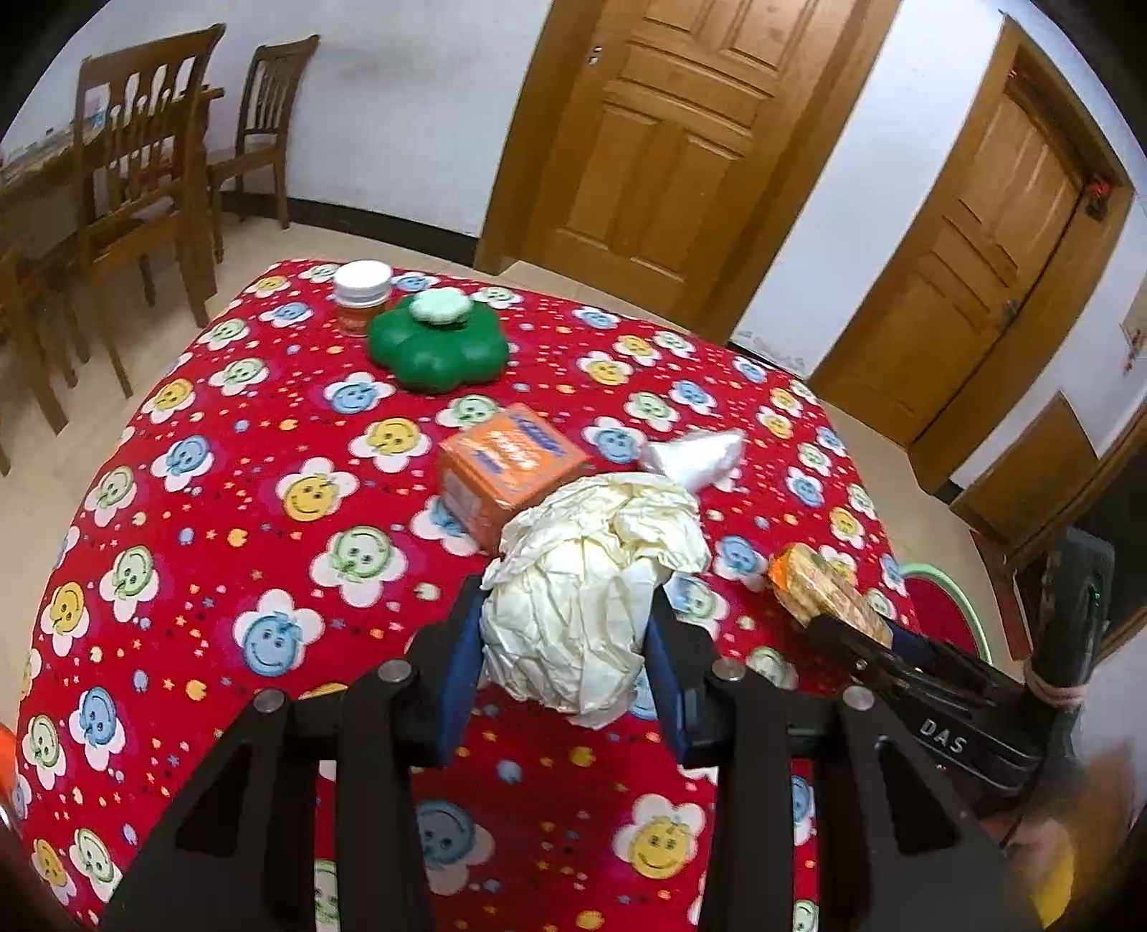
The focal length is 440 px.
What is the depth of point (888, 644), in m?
0.190
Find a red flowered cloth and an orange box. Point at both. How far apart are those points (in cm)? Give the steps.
Red flowered cloth: pixel (264, 532), depth ≈ 16.6 cm
Orange box: pixel (500, 467), depth ≈ 17.5 cm
Gap in the image plane ≈ 11.6 cm
Depth gap = 17.5 − 16.6 = 0.9 cm
Straight-line distance = √(gap in the image plane² + depth gap²) = √(11.6² + 0.9²) = 11.6 cm
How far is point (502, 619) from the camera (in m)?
0.100
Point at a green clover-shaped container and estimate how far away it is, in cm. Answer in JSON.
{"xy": [431, 360], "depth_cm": 24.5}
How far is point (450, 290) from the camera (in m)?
0.266
